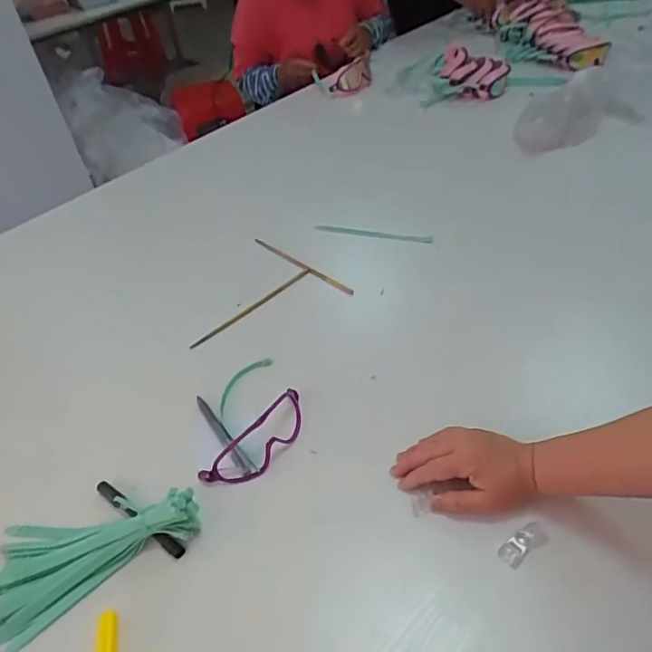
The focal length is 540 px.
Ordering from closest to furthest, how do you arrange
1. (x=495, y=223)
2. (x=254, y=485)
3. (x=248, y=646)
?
1. (x=248, y=646)
2. (x=254, y=485)
3. (x=495, y=223)

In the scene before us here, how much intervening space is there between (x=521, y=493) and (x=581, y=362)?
32.83 inches

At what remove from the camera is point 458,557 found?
564mm

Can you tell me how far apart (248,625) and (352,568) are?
11.7 cm

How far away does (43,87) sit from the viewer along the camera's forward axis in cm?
175.8

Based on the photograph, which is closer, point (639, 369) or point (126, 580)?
point (126, 580)

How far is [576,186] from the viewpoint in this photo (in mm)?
1080

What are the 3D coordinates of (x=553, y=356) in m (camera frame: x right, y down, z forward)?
(0.536, 0.071, 1.276)

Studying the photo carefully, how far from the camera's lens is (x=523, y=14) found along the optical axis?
1.716 meters

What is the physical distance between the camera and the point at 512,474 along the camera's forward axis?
1.808 feet

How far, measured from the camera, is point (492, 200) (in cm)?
126.2

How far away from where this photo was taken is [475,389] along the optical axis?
4.235 feet

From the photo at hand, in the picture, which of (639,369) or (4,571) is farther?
(639,369)

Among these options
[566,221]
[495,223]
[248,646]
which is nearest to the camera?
[248,646]

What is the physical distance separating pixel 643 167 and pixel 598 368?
1.515ft

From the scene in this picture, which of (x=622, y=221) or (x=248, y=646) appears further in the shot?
(x=622, y=221)

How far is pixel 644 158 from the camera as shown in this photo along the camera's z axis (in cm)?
108.1

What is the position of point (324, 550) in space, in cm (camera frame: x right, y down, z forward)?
(-0.1, 23.8, 57.6)

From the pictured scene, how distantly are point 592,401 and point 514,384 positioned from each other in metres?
0.203

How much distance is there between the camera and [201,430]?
2.265 feet

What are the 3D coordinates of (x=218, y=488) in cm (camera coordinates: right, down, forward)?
(-12.2, 18.5, 61.7)

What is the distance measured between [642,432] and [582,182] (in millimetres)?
729

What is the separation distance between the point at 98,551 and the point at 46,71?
1744 mm
